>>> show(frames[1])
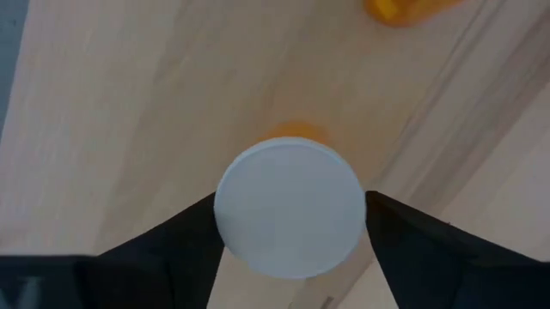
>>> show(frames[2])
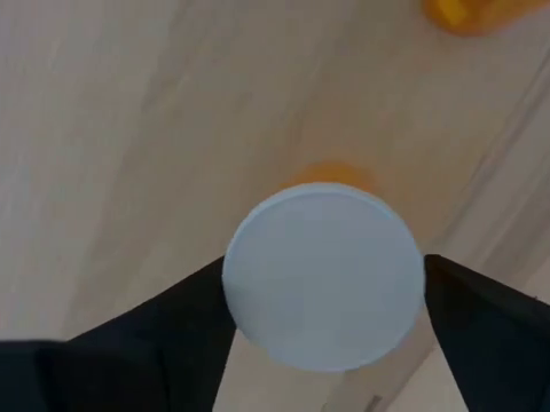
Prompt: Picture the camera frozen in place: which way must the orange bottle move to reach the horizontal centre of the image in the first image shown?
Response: left

